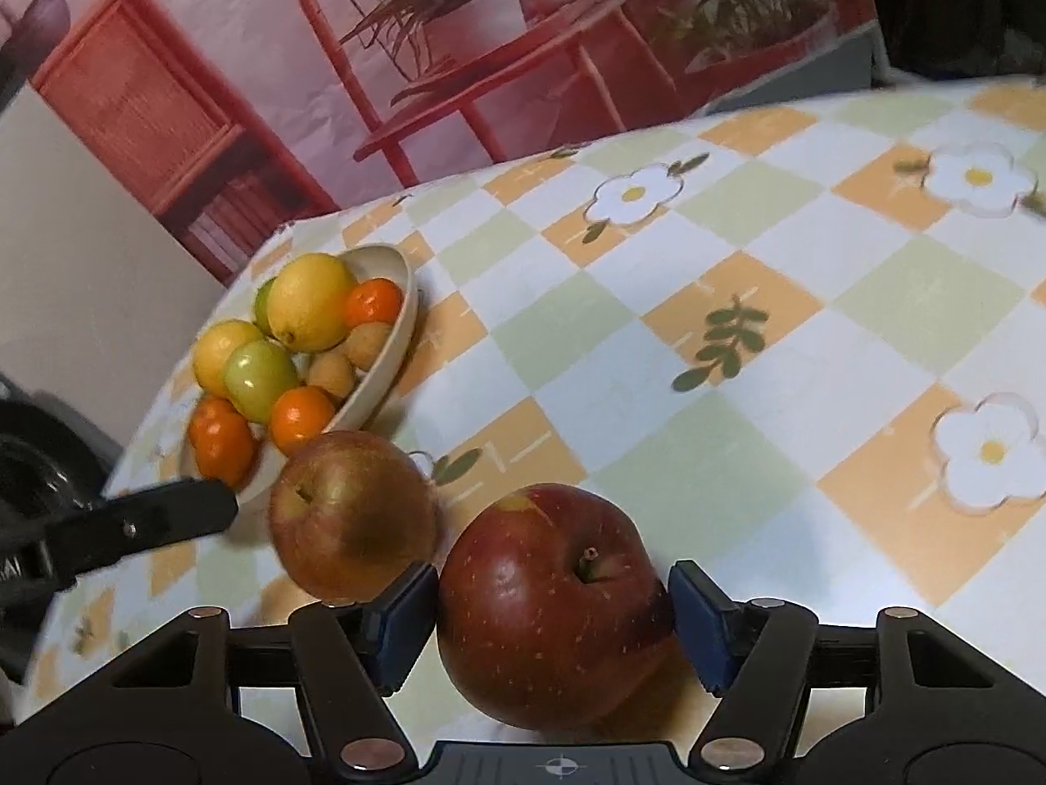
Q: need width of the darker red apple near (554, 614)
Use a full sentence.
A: Width-wise, the darker red apple near (554, 614) comes in at 0.051 meters.
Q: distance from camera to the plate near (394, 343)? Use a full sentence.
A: In this image, the depth of the plate near (394, 343) is roughly 0.288 meters.
